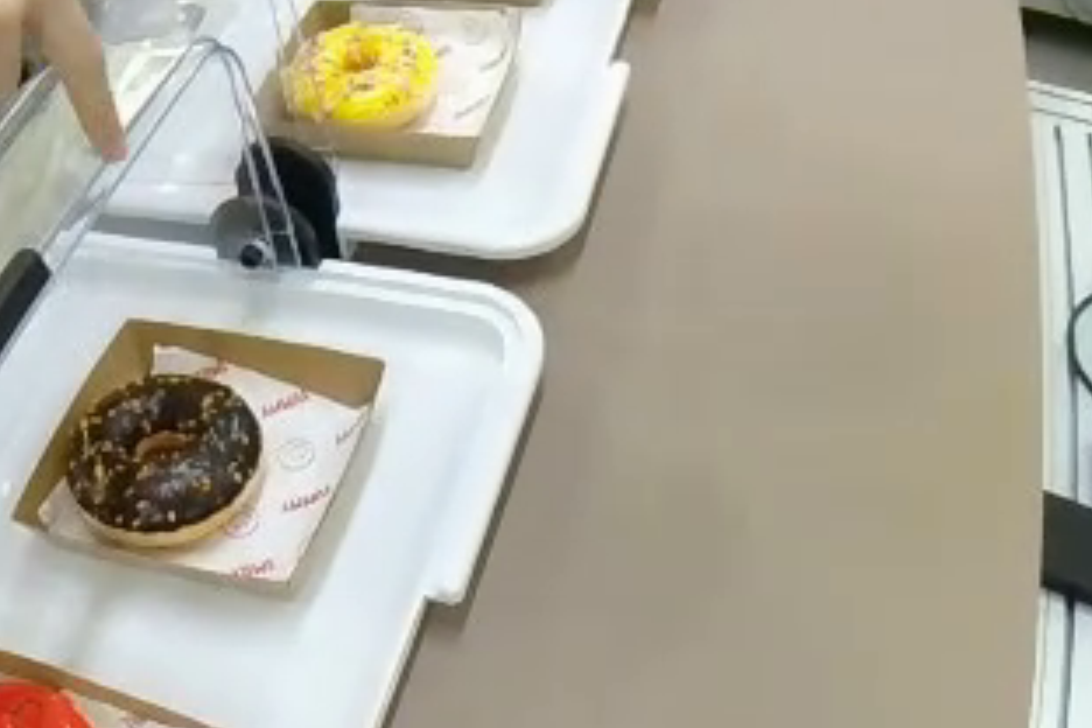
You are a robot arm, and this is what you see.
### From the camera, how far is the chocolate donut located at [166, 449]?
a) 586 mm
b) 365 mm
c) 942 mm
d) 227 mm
a

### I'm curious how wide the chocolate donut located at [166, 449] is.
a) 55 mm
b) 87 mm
b

